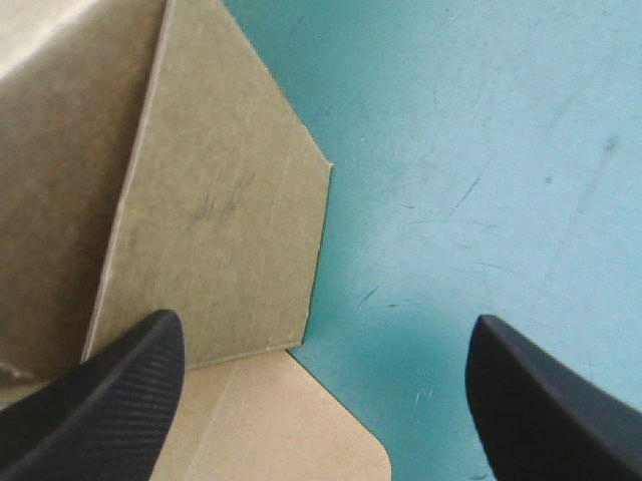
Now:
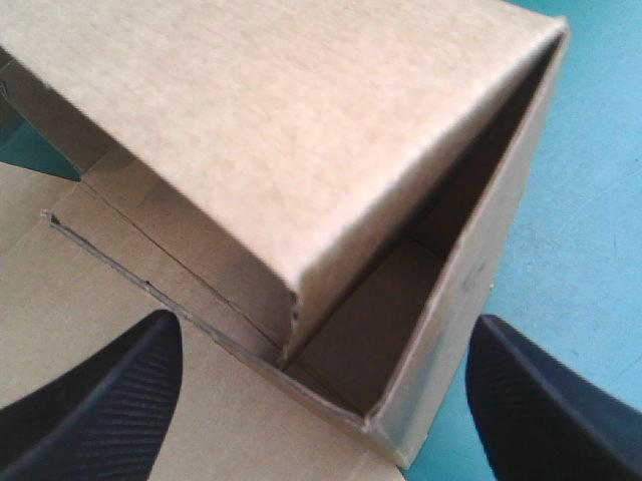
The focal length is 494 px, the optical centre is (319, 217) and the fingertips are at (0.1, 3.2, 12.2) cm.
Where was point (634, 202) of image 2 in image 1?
[448, 54]
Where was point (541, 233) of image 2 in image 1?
[370, 105]
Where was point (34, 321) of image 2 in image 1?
out of view
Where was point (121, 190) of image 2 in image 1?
out of view
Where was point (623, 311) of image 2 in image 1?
[447, 159]
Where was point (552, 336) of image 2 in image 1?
[390, 197]
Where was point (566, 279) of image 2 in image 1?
[396, 142]
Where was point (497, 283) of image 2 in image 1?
[336, 161]
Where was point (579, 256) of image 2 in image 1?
[405, 118]
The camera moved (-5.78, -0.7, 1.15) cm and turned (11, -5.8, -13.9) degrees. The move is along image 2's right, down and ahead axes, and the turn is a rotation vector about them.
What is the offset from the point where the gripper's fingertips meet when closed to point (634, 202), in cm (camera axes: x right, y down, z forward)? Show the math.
In image 1: (448, 54)
Lens distortion: small
With the camera's turn undone = (448, 54) rotated by (-11, 5.8, 13.9) degrees = (521, 190)
Disparity in x = 521 − 634 = -113 px
Pixels from centre = 521 − 319 = 202 px
Depth = (focal length × move right − pixels from centre × move ahead) / disparity = (494 × (-5.78) − 202 × 1.15) / (-113) = (-2855.32 − 232.3) / (-113) = -3087.62 / (-113) = 27.3 cm
Right of the camera ≈ 17.2 cm
Down from the camera ≈ -0.8 cm
Offset = (right, down, depth) − fingertips = (17.2, -0.8, 27.3) − (0.1, 3.2, 12.2) = (17.1, -4.0, 15.1) cm
Between the fingers? no
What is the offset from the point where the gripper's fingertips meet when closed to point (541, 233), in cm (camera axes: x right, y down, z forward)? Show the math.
In image 1: (370, 105)
Lens distortion: small
With the camera's turn undone = (370, 105) rotated by (-11, 5.8, 13.9) degrees = (433, 221)
Disparity in x = 433 − 541 = -108 px
Pixels from centre = 433 − 319 = 114 px
Depth = (focal length × move right − pixels from centre × move ahead) / disparity = (494 × (-5.78) − 114 × 1.15) / (-108) = (-2855.32 − 131.1) / (-108) = -2986.42 / (-108) = 27.7 cm
Right of the camera = (x − centre x) × depth / focal length = (541 − 319) × 27.7 / 494 = 12.4 cm
Down from the camera = (y − centre y) × depth / focal length = (233 − 217) × 27.7 / 494 = 0.9 cm
Offset = (right, down, depth) − fingertips = (12.4, 0.9, 27.7) − (0.1, 3.2, 12.2) = (12.3, -2.3, 15.5) cm
Between the fingers? no
